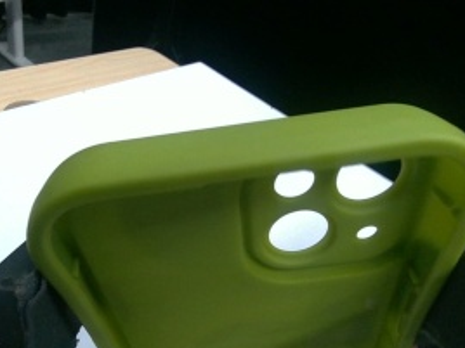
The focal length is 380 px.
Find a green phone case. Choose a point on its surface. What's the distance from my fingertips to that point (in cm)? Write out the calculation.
Where the fingertips would meet: at (245, 232), depth ≈ 11.4 cm
Green phone case: at (254, 286), depth ≈ 8.4 cm
Forward = object depth − fingertip depth = 8.4 − 11.4 = -3.0 cm
Right of the fingertips ≈ -0.1 cm
Down from the fingertips ≈ 1.0 cm
Distance = √(forward² + right² + down²) = √((-3.0)² + (-0.1)² + 1.0²) = 3.2 cm
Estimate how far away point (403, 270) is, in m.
0.085
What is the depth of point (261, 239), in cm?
7.8
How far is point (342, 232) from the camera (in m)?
0.079
